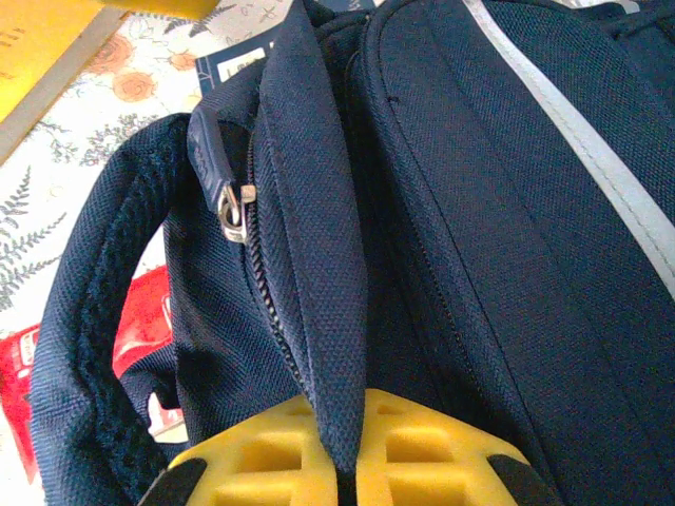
Give me the range from the camera to pixel (x=20, y=80). Give it in mm. Tell me briefly. Answer: Somewhere near 258 millimeters.
Give me the range from the camera to pixel (x=643, y=459). Give it in mm. Tell me briefly. Answer: Somewhere near 91 millimeters.
Give me the range from the camera to pixel (x=622, y=402). Give it in mm. Tell me briefly. Answer: Somewhere near 94 millimeters.
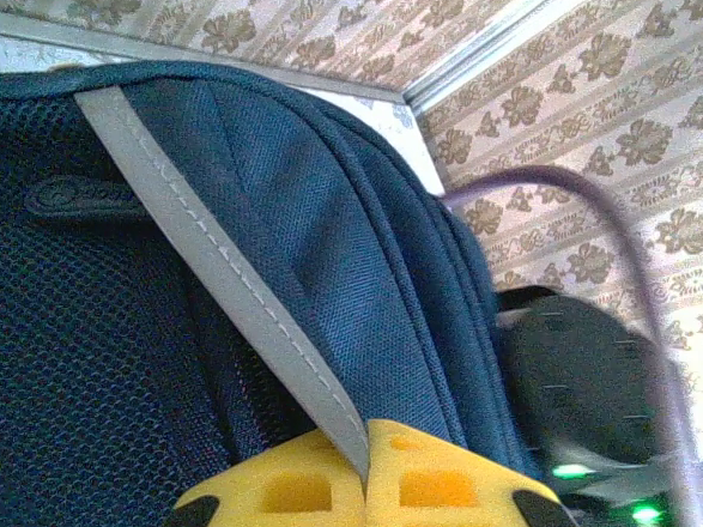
Give me the range from the camera to pixel (x=8, y=0). Give it in mm. Tell me briefly. Answer: Somewhere near 405 millimeters.
Give me the range from the camera to pixel (x=652, y=18). Give it in mm. Tell me briefly. Answer: Somewhere near 637 millimeters.
Give me the range from the camera to pixel (x=109, y=14). Give it in mm. Tell me briefly. Answer: Somewhere near 459 millimeters.
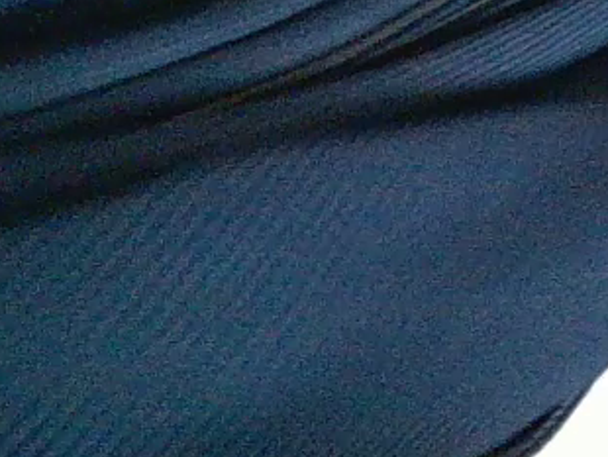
Give me the range from the camera to pixel (x=69, y=363). Give it in mm. Tell me briefly. Answer: Somewhere near 79 millimeters.
Give me the range from the camera to pixel (x=44, y=338). Give it in mm. Tell me briefly. Answer: Somewhere near 79 millimeters.
Give me the range from the camera to pixel (x=575, y=454). Give it in mm. Tell me briefly. Answer: Somewhere near 224 millimeters.
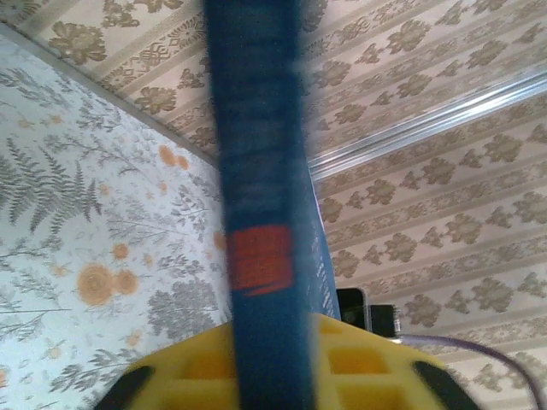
Give me the range from the camera to pixel (x=332, y=329). Give it in mm. Tell me briefly. Answer: Somewhere near 87 millimeters.
Give me the range from the camera to pixel (x=466, y=313). Give it in mm. Tell me briefly. Answer: Somewhere near 665 millimeters.
Give me the range from the camera to pixel (x=138, y=292). Give it in mm. Tell me briefly. Answer: Somewhere near 415 millimeters.
